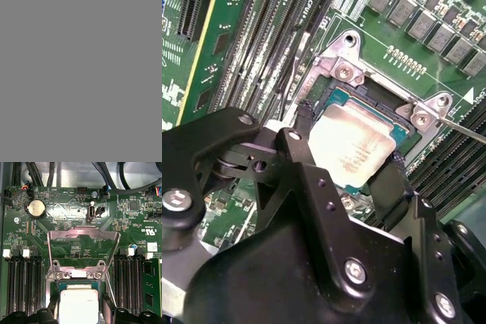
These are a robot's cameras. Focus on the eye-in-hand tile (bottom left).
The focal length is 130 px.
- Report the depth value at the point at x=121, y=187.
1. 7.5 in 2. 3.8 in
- 1. 7.5 in
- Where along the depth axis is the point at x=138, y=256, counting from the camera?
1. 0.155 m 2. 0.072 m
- 1. 0.155 m
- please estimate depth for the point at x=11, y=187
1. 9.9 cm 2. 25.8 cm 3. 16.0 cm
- 3. 16.0 cm
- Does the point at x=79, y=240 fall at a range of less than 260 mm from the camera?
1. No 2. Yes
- 2. Yes
